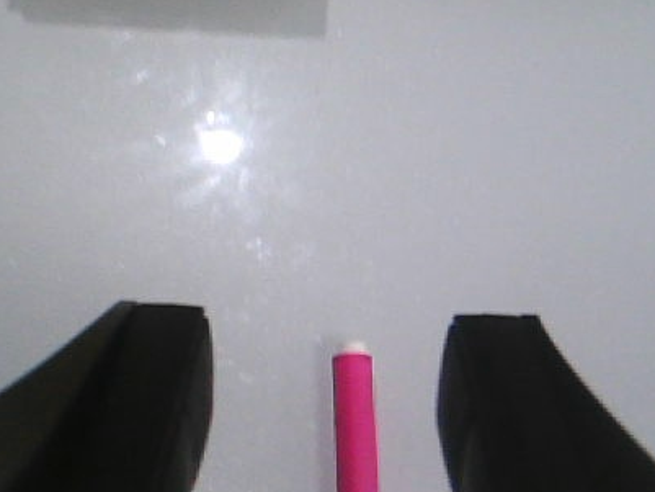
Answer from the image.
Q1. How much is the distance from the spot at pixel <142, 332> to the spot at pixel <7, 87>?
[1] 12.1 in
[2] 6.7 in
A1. [1]

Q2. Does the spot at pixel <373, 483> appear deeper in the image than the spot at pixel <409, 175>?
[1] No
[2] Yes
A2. [1]

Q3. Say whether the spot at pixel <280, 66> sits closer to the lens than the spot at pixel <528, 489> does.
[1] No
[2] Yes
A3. [1]

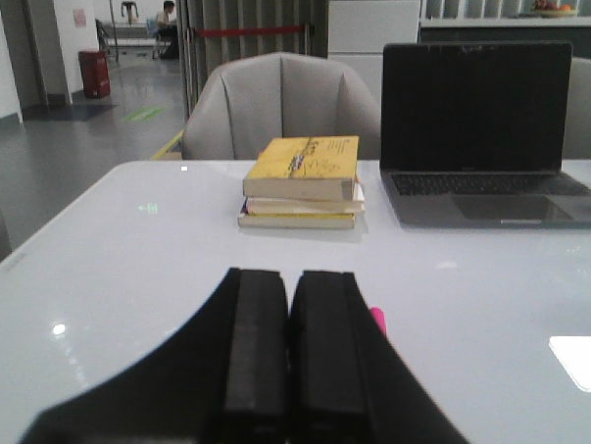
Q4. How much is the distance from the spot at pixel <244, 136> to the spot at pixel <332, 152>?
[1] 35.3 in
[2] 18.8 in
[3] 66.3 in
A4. [2]

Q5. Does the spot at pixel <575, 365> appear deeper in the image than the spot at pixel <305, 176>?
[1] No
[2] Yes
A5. [1]

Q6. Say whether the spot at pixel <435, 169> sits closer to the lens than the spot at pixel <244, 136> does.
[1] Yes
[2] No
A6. [1]

